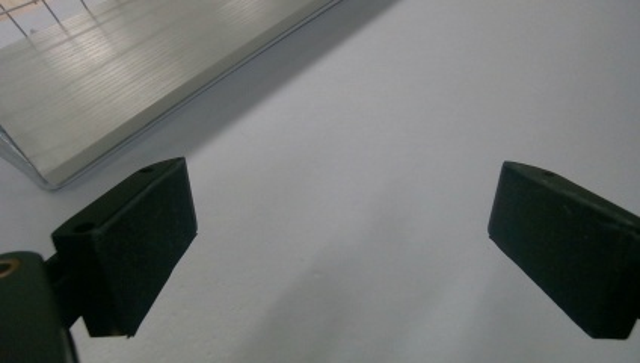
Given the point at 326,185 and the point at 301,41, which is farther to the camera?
the point at 301,41

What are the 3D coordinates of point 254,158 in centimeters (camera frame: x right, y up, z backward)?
(-3.8, 1.3, -19.3)

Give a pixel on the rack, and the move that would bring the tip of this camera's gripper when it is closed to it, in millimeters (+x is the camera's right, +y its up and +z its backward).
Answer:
(113,83), offset (-147, 71, -103)

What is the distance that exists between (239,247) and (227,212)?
0.072 feet

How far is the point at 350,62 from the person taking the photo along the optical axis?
241 mm

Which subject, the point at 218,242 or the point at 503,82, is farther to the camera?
the point at 503,82

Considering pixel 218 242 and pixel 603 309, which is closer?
pixel 603 309

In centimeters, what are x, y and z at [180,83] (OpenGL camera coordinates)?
(-9.0, 6.3, -21.2)

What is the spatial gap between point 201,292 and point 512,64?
0.249 meters

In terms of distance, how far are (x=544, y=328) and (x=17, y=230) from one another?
25.8 centimetres

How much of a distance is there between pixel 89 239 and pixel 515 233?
96 mm

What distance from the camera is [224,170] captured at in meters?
0.189

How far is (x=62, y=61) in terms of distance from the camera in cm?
23.4

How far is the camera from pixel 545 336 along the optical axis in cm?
13.2

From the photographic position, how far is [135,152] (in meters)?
0.200

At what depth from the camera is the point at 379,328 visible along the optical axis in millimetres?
137

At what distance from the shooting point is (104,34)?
0.252 m

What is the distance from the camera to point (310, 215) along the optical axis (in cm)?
17.0
